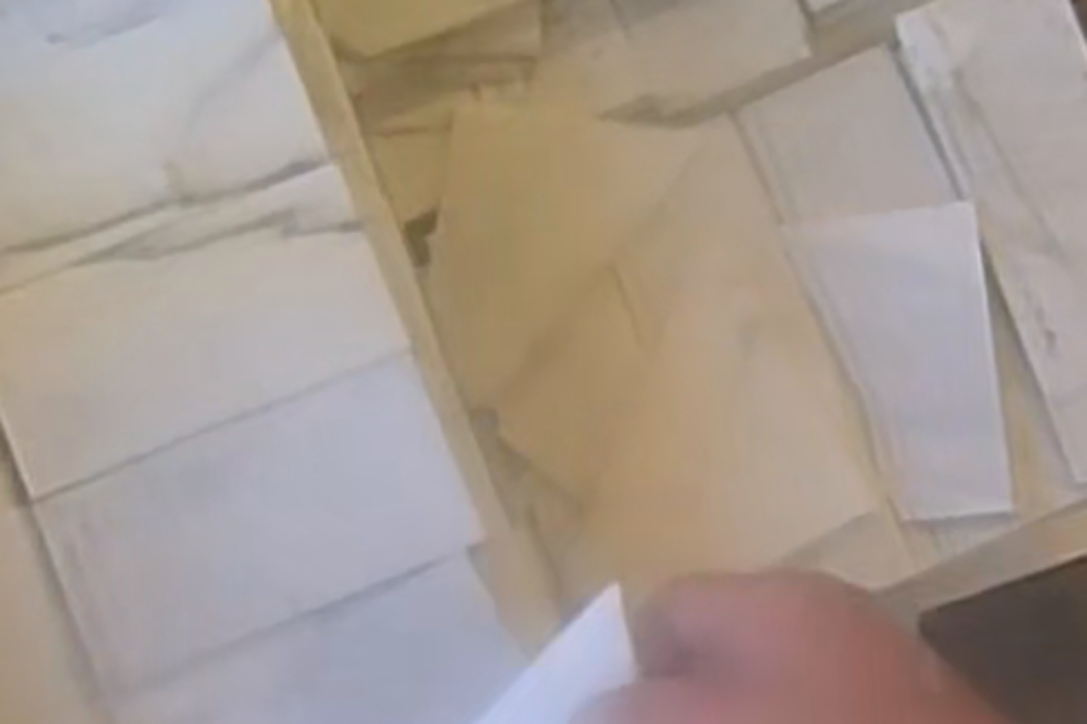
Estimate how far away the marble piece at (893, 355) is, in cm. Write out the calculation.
Endpoints: (879, 212), (924, 522)
True size ≈ 14.1 cm
Size in pixels = √((924 − 879)² + (522 − 212)²) = 313 px
Focal length ≈ 1660 px
Depth = focal length × true size / size in pixels = 1660 × 14.1 / 313 = 74.8 cm
